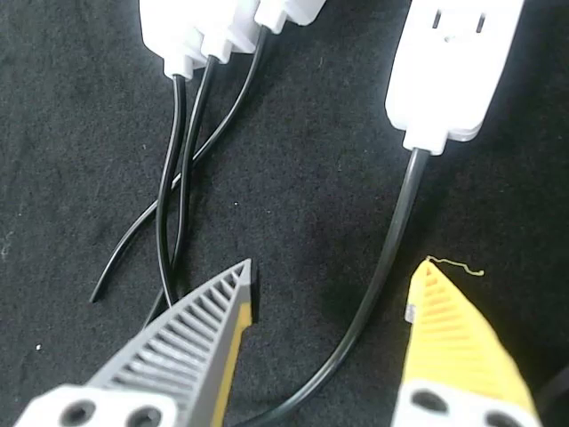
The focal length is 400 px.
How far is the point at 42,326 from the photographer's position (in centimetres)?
18.7

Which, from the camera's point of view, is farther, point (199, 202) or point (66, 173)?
point (66, 173)

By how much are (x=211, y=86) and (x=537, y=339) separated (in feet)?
0.460

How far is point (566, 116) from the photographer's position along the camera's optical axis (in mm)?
124

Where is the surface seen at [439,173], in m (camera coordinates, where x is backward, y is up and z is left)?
(-0.135, 0.012, -0.055)

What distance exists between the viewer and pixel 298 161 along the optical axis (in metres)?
0.153

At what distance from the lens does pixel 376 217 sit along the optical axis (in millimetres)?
141

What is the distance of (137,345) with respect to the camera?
9.0cm

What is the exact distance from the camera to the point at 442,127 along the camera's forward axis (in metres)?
0.124

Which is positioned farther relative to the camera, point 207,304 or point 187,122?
point 187,122

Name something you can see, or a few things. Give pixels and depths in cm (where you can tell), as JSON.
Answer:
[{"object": "white single socket", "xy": [449, 72], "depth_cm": 12.1}, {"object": "black cord", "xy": [391, 258]}]

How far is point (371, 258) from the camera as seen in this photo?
0.140 metres

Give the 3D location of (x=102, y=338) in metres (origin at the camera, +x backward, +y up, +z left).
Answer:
(-0.175, -0.056, 0.074)

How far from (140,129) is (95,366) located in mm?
105

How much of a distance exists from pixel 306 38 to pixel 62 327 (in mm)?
163

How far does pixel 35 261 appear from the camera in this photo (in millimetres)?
194

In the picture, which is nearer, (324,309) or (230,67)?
(324,309)
